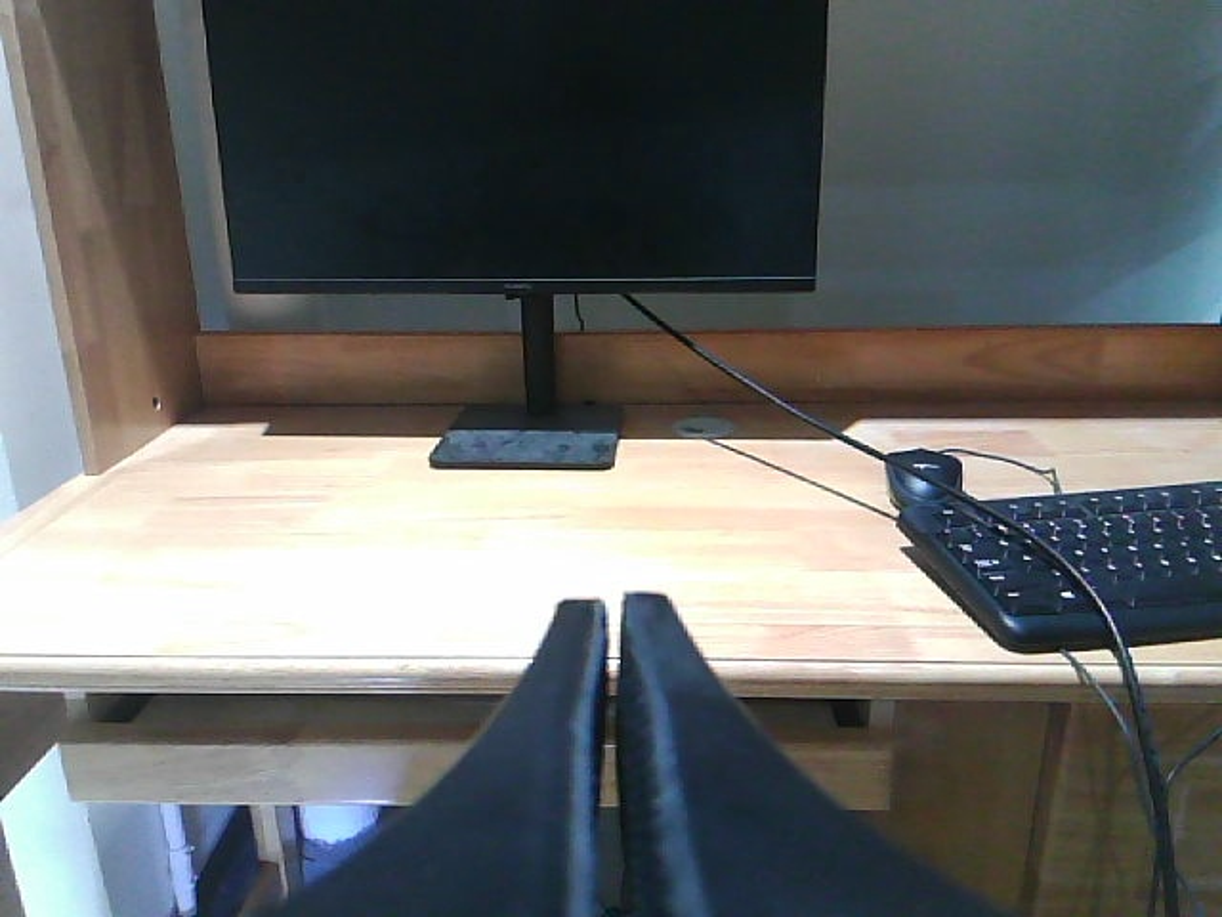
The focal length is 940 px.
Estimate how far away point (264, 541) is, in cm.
73.2
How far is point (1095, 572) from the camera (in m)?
0.620
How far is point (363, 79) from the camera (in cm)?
83.4
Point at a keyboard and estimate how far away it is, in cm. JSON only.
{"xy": [1108, 554], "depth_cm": 63.9}
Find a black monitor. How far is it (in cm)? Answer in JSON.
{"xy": [518, 144], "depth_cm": 85.8}
